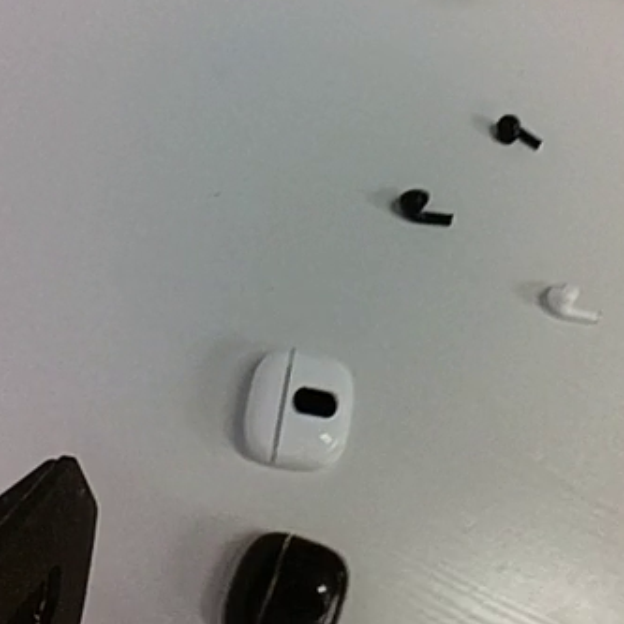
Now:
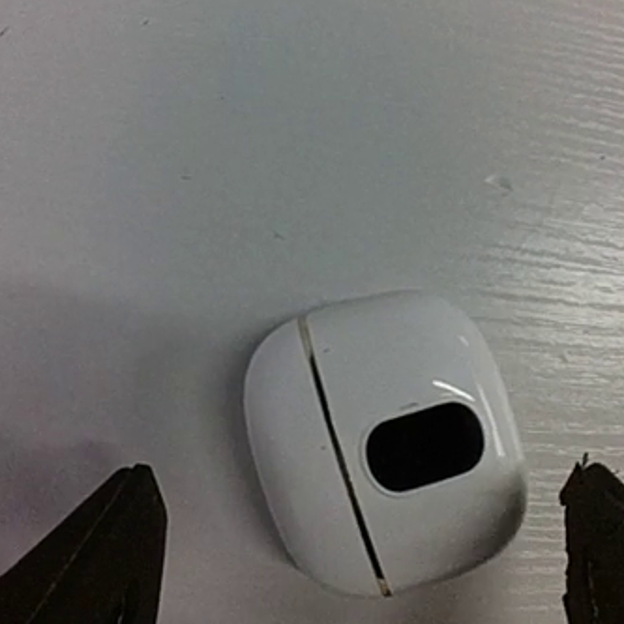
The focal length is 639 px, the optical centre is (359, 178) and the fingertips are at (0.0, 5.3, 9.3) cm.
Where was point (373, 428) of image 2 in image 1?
[301, 387]
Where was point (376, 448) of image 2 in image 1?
[298, 394]
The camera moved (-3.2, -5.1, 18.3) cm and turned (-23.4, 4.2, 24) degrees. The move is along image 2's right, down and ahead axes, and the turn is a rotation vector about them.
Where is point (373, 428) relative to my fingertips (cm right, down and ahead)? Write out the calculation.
Same point in image 1: (301, 387)
Lens distortion: noticeable, but triangulation still works here
Without the rotation = (301, 387) rotated by (23.4, -4.2, -24) degrees = (292, 141)
Shift in y = 141 - 428 = -287 px
Pixels from centre = 141 - 178 = -37 px
Depth = (focal length × move down - pixels from centre × move ahead) / shift = (639 × (-5.1) - (-37) × 18.3) / (-287) = (-3258.9 - (-677.1)) / (-287) = -2581.8 / (-287) = 9.0 cm
Right of the camera ≈ 0.2 cm
Down from the camera ≈ 3.7 cm
Offset = (right, down, depth) - fingertips = (0.2, 3.7, 9.0) - (0.0, 5.3, 9.3) = (0.2, -1.6, -0.3) cm
Between the fingers? maybe
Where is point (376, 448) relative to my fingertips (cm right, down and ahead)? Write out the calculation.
Same point in image 1: (298, 394)
Lens distortion: noticeable, but triangulation still works here
Without the rotation = (298, 394) rotated by (23.4, -4.2, -24) degrees = (292, 148)
Shift in y = 148 - 448 = -300 px
Pixels from centre = 148 - 178 = -30 px
Depth = (focal length × move down - pixels from centre × move ahead) / shift = (639 × (-5.1) - (-30) × 18.3) / (-300) = (-3258.9 - (-549)) / (-300) = -2709.9 / (-300) = 9.0 cm
Right of the camera ≈ 0.2 cm
Down from the camera ≈ 4.1 cm
Offset = (right, down, depth) - fingertips = (0.2, 4.1, 9.0) - (0.0, 5.3, 9.3) = (0.2, -1.2, -0.3) cm
Between the fingers? maybe
